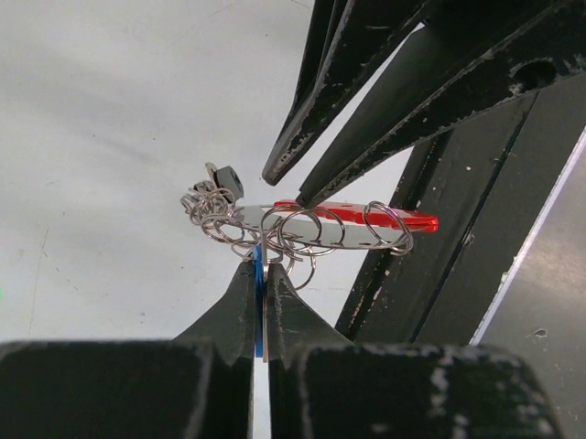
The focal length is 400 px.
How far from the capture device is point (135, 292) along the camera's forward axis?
39.7 cm

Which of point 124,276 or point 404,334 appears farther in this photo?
point 404,334

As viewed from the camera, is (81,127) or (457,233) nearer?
(81,127)

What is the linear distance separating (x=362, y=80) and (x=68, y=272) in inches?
15.22

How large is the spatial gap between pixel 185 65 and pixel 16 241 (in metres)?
0.244

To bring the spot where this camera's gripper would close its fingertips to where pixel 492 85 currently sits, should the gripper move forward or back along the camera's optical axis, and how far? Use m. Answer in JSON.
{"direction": "back", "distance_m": 0.054}

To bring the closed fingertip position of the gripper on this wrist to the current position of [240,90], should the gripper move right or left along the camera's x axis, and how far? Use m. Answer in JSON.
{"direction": "left", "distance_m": 0.038}

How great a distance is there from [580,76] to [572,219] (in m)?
0.138

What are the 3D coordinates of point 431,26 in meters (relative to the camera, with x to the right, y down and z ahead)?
(0.042, -0.058, 0.121)

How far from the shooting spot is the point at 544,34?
3.27 inches

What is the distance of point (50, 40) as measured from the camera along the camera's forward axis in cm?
34.0

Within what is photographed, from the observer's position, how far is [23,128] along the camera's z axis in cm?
35.4

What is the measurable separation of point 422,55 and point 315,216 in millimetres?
63

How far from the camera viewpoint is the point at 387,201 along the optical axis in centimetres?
40.0

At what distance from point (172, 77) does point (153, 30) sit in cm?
4.3

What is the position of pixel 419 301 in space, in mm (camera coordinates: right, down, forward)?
(132, 86, 421)

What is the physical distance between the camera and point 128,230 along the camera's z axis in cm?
38.3

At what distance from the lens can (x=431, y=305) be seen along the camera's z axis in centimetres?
42.1

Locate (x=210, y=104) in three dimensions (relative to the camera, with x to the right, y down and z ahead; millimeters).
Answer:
(-78, -108, 364)

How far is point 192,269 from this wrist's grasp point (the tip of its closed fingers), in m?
0.266

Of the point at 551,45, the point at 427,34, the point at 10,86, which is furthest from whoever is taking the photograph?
the point at 10,86

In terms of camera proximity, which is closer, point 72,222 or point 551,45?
point 551,45

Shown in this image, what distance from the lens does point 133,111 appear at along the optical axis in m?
0.360

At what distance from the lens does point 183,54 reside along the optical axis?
35.3cm

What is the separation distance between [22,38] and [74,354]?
0.418m

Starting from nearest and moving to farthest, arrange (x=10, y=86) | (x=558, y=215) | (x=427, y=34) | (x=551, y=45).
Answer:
(x=551, y=45) < (x=427, y=34) < (x=10, y=86) < (x=558, y=215)

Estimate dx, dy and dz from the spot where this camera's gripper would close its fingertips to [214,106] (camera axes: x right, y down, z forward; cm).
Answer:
(-6.3, -12.5, 21.7)
